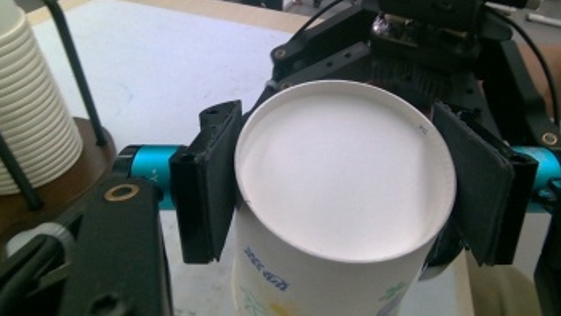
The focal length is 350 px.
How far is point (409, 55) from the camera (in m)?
0.159
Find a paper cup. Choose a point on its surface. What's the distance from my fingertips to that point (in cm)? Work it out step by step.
Where the fingertips would meet: at (334, 146), depth ≈ 11.4 cm
Paper cup: at (345, 175), depth ≈ 8.8 cm
Ahead = object depth - fingertip depth = 8.8 - 11.4 = -2.6 cm
Right of the fingertips ≈ 0.1 cm
Down from the fingertips ≈ 0.6 cm
Distance = √(ahead² + right² + down²) = √((-2.6)² + 0.1² + 0.6²) = 2.7 cm
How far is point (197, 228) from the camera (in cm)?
7.7
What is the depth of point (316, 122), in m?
0.098
